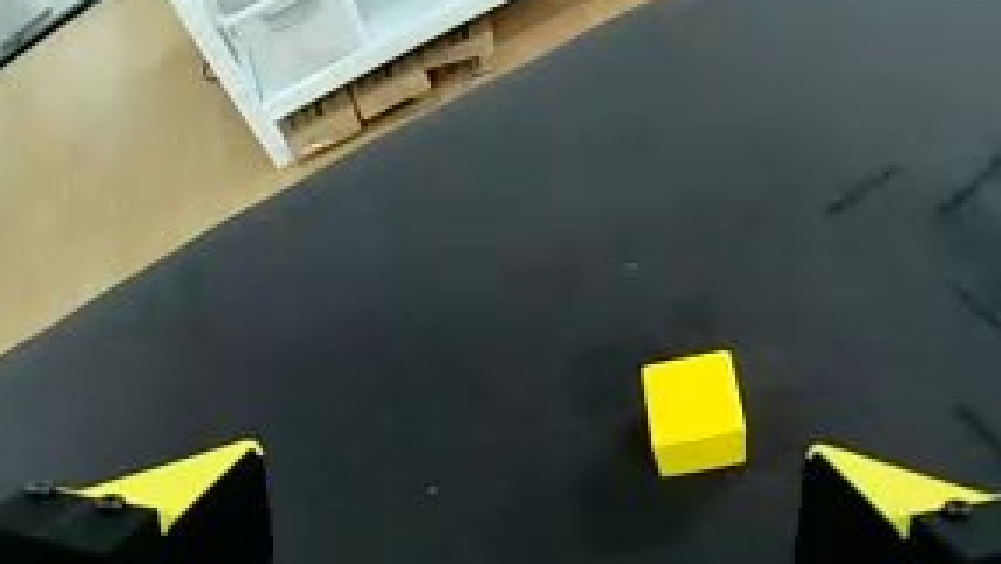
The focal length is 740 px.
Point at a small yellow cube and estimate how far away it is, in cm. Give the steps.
Location: (698, 415)
Edges: (649, 422), (743, 406)
Size in the image = √((743 - 649)² + (422 - 406)²) = 95 px
Actual size ≈ 3.0 cm
Distance from the camera = focal length × actual size / size in the image = 740 × 3.0 / 95 = 23.4 cm
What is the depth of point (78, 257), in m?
1.524
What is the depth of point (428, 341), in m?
0.297
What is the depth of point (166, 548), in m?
0.074
